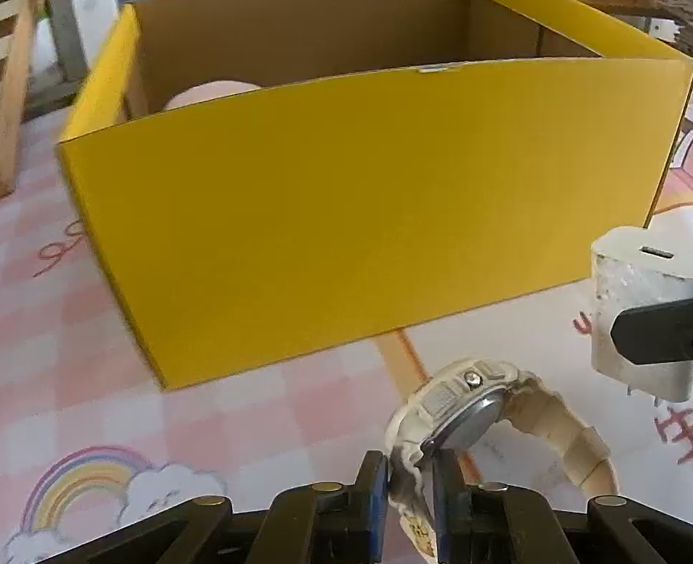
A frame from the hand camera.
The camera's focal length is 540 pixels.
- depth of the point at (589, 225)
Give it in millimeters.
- 226 millimeters
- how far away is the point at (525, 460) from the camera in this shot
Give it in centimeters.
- 18.5 centimeters
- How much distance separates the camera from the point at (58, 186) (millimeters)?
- 359 millimeters
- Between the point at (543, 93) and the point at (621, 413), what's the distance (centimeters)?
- 13.1 centimeters
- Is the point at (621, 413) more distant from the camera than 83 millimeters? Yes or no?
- yes
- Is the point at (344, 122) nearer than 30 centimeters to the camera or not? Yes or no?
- yes
